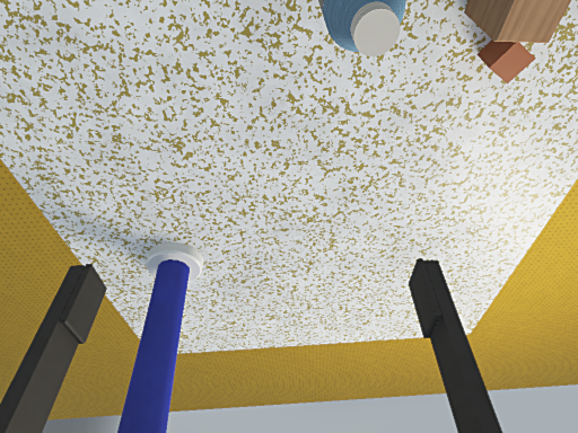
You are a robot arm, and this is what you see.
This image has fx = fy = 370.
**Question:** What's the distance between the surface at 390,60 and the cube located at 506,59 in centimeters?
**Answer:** 11.1 cm

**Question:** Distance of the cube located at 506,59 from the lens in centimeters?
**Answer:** 36.5 cm

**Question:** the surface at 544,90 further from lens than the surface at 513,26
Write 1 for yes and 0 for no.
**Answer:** 1

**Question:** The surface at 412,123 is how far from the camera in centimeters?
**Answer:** 45.1 cm

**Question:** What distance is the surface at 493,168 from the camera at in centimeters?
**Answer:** 51.1 cm

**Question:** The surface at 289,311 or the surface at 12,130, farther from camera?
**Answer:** the surface at 289,311

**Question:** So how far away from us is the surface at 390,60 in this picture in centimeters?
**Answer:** 39.3 cm

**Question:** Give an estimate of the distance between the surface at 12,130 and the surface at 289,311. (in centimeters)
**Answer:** 55.6 cm

